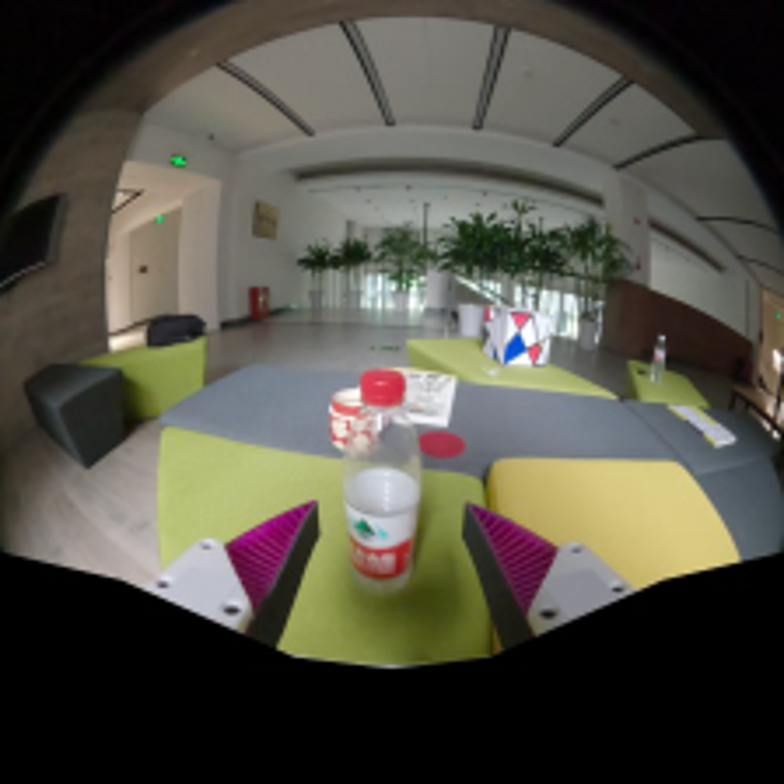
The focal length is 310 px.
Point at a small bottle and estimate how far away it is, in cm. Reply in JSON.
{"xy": [383, 460], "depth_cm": 21.7}
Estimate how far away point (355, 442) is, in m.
0.22
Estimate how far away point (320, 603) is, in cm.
24.8
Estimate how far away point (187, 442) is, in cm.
52.1
